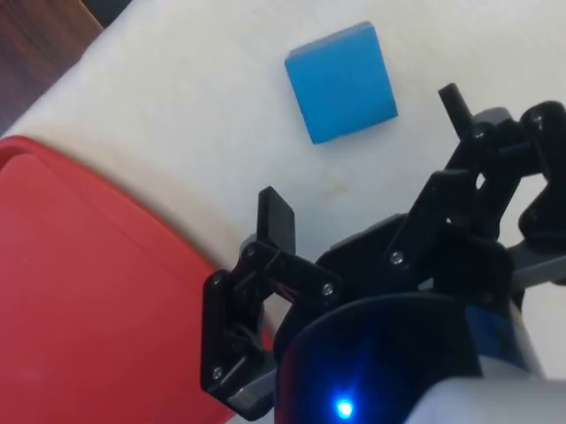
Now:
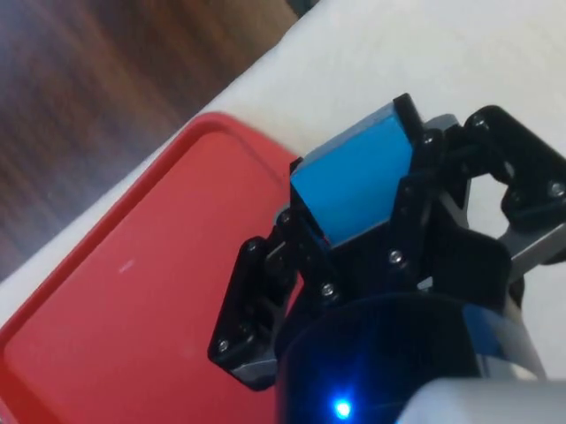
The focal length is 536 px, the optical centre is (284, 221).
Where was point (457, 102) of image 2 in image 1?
[263, 118]
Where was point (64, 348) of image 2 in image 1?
out of view
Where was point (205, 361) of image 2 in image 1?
[50, 377]
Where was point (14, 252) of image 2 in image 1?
out of view
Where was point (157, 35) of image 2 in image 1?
out of view
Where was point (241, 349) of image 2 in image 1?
moved
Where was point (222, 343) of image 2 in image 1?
moved
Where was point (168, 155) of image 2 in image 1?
out of view
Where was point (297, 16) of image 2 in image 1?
[102, 24]
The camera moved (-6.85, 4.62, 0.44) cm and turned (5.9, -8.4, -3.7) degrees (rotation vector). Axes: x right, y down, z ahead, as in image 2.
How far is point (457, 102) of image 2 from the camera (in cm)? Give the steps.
Same point in image 1: (263, 118)
Lens distortion: small
Corrected for the turn = (263, 118) rotated by (-5.9, 8.4, 3.7) degrees = (346, 175)
Parallax in x = 346 - 457 = -111 px
Pixels from centre = 346 - 284 = 62 px
Depth = (focal length * move right - pixels from centre * move ahead) / parallax = (536 * (-6.85) - 62 * 0.44) / (-111) = (-3671.6 - 27.28) / (-111) = -3698.88 / (-111) = 33.3 cm
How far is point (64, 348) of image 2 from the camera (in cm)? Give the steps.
Same point in image 1: out of view, so can't triangulate
Depth ~ 47.3 cm
